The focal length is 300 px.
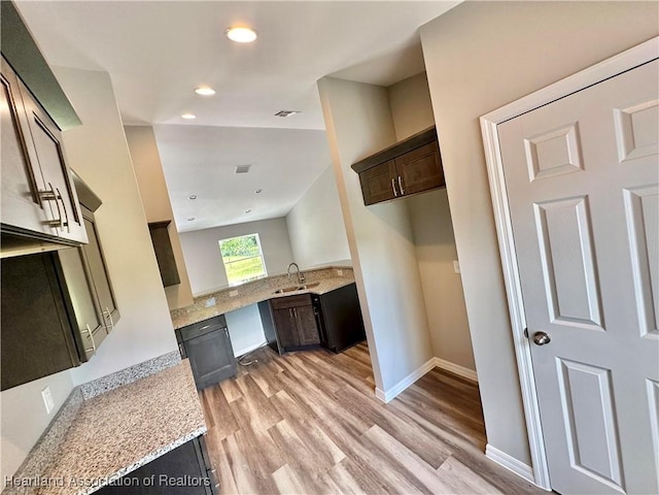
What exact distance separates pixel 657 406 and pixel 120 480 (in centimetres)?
225

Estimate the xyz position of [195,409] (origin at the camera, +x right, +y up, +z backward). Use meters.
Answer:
(-0.70, -0.84, -1.54)

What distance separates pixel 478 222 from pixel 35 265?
203 centimetres

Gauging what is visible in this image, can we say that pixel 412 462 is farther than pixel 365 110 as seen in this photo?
No

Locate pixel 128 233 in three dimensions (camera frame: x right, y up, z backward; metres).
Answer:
(-1.37, 0.09, -2.03)

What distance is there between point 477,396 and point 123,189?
10.3 feet

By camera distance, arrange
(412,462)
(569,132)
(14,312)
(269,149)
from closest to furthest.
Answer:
(14,312) → (569,132) → (412,462) → (269,149)

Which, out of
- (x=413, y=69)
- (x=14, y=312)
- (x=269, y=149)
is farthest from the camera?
(x=269, y=149)

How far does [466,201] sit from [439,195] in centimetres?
91

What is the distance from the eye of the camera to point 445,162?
5.90 feet

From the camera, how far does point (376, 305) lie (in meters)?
2.63

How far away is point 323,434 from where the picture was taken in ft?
7.87

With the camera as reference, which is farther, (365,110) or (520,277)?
(365,110)

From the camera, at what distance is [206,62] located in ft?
6.21

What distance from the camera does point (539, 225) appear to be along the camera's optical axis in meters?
1.44

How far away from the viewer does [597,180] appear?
1.23m

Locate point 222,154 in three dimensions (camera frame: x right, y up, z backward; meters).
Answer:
(-1.52, 1.33, -4.25)

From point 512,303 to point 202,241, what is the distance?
795cm

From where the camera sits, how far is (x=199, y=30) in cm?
158

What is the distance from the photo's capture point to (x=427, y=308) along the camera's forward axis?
9.86 feet

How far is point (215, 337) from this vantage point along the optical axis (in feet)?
11.6

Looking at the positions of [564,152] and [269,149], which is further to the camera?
[269,149]

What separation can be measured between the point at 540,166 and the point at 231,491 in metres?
2.66
